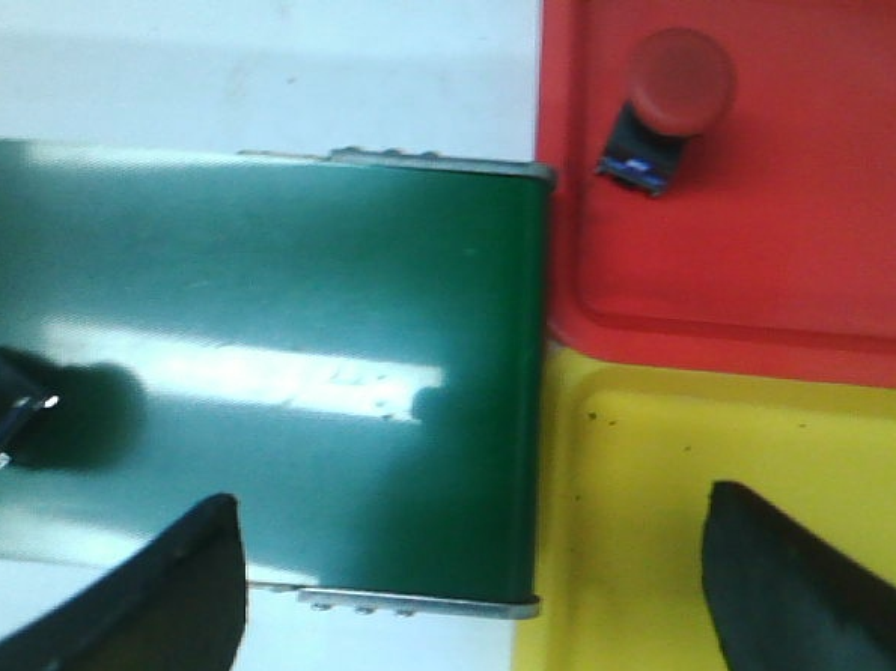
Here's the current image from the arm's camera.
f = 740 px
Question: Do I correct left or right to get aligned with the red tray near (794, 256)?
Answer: Right

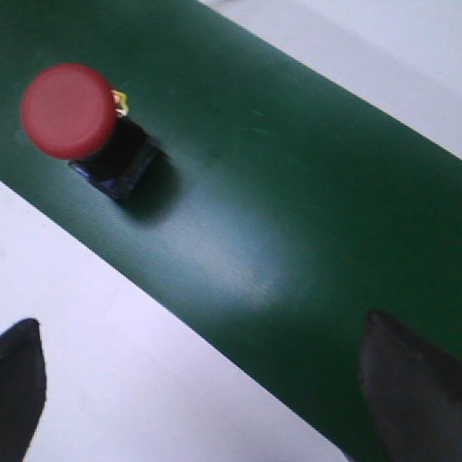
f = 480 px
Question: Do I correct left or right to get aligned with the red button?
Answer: Left

